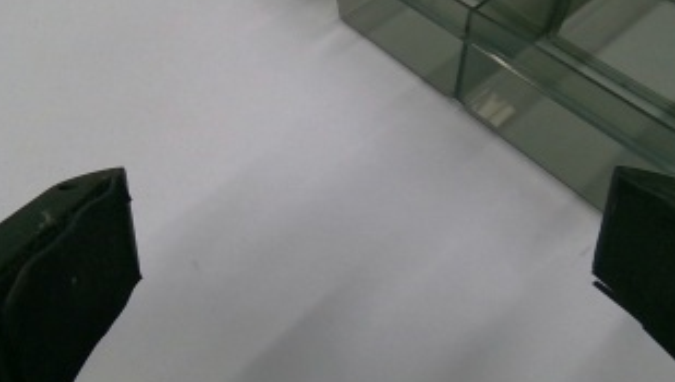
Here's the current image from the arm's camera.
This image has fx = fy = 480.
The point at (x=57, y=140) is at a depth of 0.17 meters.
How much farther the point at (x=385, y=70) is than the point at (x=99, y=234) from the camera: 0.09 meters.
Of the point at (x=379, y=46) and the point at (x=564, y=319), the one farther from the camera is the point at (x=379, y=46).
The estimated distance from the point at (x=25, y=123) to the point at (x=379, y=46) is 0.14 meters.
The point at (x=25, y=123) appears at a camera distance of 0.17 meters.
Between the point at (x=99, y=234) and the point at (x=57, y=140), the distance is 0.11 meters.
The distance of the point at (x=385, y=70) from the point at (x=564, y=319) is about 0.10 meters.
